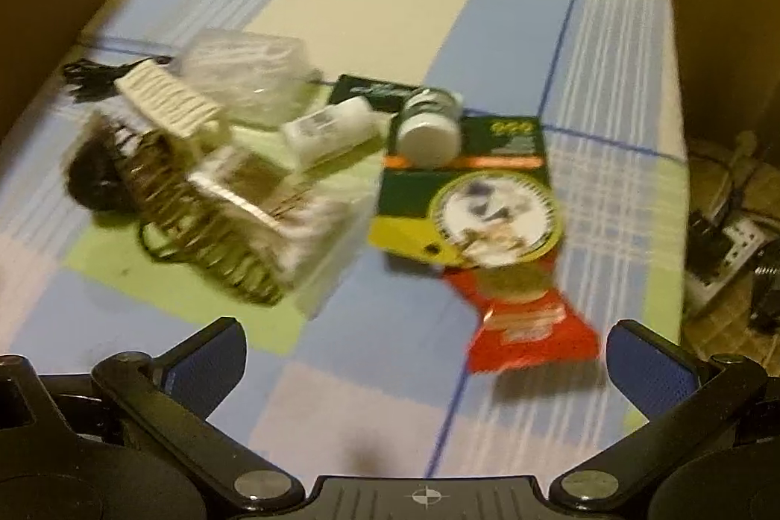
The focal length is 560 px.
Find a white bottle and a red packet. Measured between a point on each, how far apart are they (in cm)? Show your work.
White bottle: at (325, 133), depth ≈ 29.4 cm
Red packet: at (529, 321), depth ≈ 21.2 cm
Offset across the image ≈ 12.5 cm
Depth offset = 29.4 - 21.2 = 8.2 cm
Total distance = √(offset across the image² + depth offset²) = √(12.5² + 8.2²) = 14.9 cm
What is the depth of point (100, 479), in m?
0.05
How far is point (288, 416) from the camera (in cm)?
21.9
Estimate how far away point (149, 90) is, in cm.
28.9
